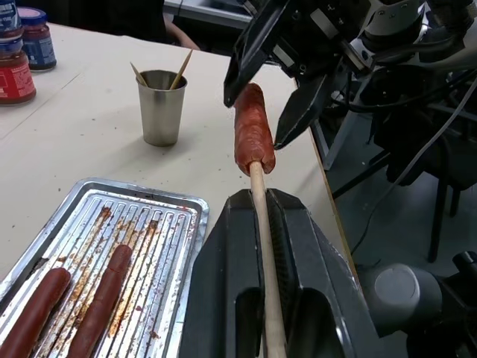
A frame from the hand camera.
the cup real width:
5 cm
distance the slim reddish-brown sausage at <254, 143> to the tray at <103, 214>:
24 cm
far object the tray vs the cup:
the cup
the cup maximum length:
10 cm
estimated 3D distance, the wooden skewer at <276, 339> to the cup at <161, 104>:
36 cm
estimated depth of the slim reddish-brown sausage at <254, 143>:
12 cm
